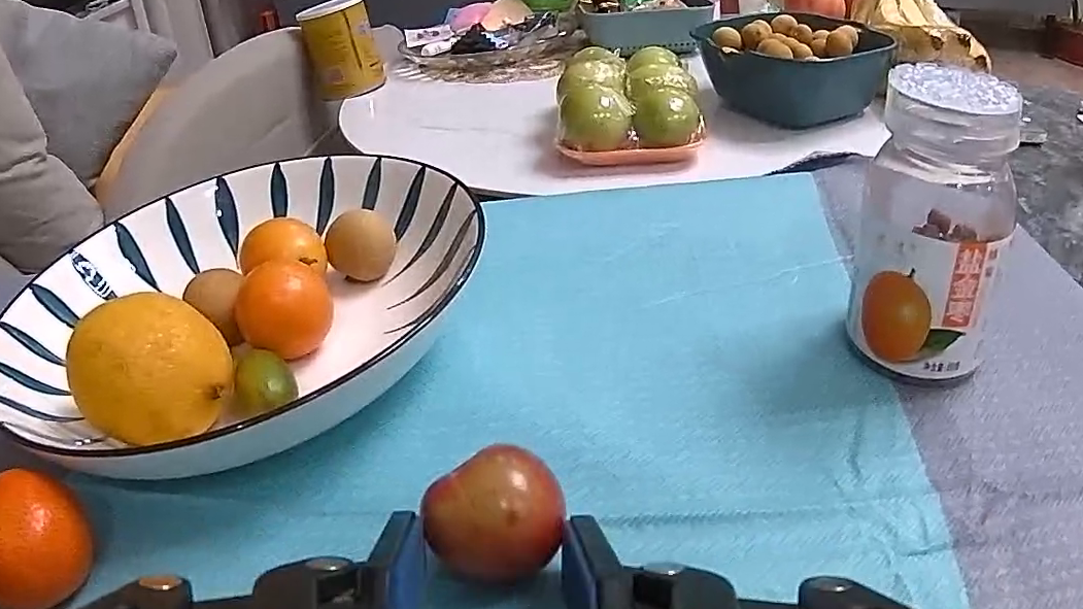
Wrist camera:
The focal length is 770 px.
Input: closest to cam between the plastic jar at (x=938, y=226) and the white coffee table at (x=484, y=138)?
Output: The plastic jar.
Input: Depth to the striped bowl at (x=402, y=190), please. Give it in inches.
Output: 11.3in.
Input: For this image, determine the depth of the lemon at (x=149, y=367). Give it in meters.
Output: 0.191m.
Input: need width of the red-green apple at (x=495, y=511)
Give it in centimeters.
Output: 2.8cm.
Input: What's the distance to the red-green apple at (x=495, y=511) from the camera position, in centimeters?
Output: 14.3cm.
